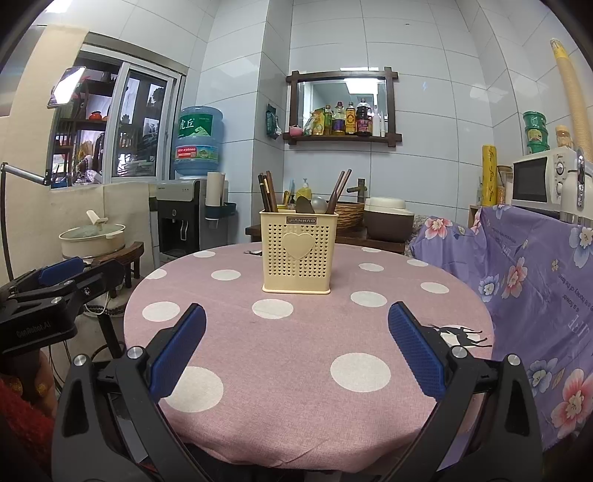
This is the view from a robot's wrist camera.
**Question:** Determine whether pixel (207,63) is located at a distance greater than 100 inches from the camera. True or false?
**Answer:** false

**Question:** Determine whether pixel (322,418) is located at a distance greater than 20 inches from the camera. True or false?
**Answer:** false

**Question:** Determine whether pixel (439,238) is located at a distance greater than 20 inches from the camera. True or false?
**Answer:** true

